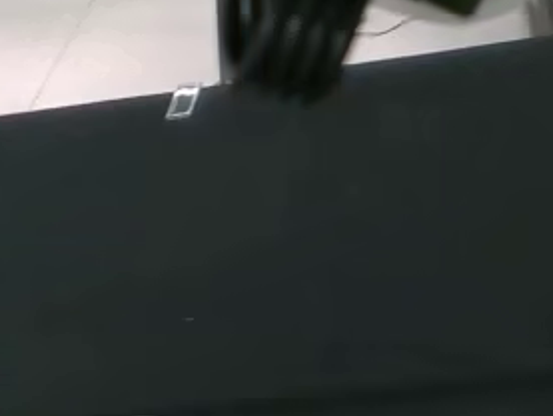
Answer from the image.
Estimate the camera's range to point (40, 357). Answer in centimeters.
Point (40, 357) sits about 68.4 cm away.
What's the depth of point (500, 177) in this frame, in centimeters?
Somewhere near 71.7 cm.
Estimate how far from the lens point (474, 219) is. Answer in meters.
Depth: 0.690 m.
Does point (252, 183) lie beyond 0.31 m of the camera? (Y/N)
Y
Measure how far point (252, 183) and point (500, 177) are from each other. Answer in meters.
Looks like 0.160 m.
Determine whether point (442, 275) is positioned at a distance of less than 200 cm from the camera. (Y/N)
Y
